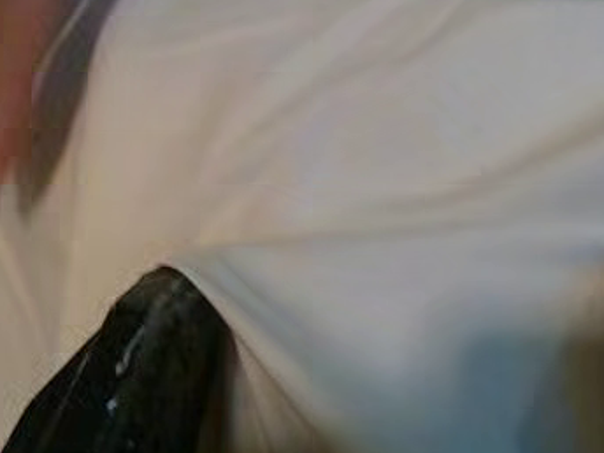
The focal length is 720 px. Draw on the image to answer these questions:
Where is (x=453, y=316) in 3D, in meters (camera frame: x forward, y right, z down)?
(0.101, 0.021, 0.013)

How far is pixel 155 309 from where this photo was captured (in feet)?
0.292

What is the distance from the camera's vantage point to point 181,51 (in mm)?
141

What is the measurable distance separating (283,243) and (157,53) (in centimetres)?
5.9

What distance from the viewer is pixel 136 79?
0.467ft

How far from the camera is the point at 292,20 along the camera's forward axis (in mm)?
137

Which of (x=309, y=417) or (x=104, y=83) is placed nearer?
(x=309, y=417)

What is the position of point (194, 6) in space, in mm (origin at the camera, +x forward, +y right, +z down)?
(148, -23, -46)

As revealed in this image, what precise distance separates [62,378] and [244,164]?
0.054 m

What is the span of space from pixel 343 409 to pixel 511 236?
3.6 centimetres

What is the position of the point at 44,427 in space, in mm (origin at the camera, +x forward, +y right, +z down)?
(75, -26, 20)

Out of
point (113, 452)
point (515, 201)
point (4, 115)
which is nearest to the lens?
point (113, 452)

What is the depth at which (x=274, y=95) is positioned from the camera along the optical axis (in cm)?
12.9

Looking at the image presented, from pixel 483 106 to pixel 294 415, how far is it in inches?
2.25

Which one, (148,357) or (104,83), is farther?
(104,83)

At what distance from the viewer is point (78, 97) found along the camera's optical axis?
0.150 meters

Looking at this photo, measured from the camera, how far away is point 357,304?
10.0cm

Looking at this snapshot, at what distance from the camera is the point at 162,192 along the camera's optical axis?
0.431ft

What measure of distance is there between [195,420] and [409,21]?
0.078 meters

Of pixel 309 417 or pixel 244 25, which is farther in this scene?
pixel 244 25

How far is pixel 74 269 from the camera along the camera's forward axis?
0.137 metres

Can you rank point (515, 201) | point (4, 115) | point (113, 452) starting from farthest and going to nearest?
point (4, 115), point (515, 201), point (113, 452)

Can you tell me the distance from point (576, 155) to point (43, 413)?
0.082 m
